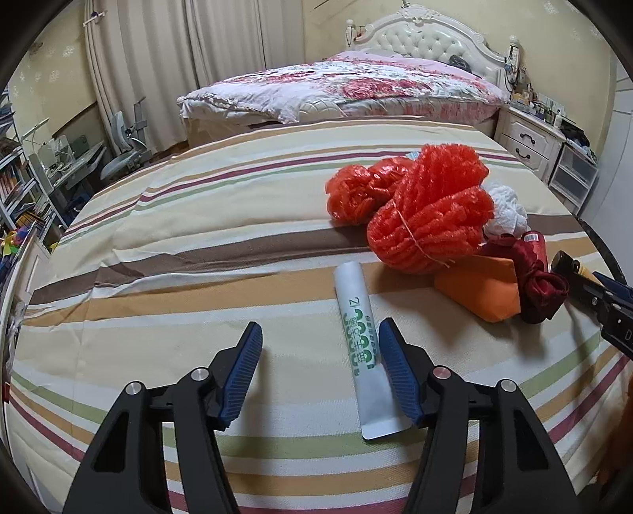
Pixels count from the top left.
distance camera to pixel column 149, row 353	12.2 cm.
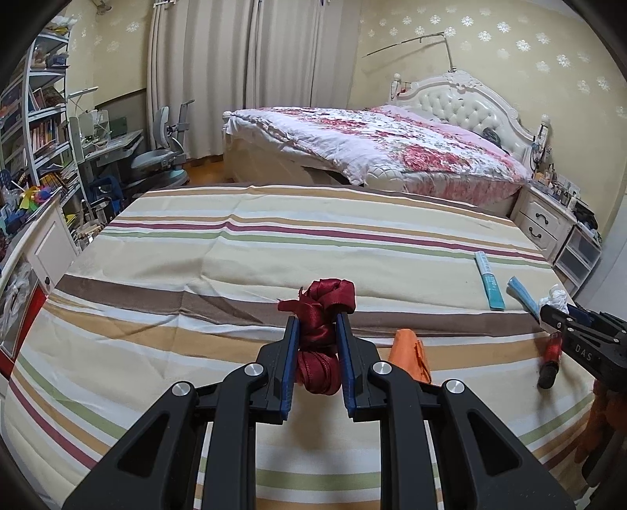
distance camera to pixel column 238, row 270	23.0 cm.
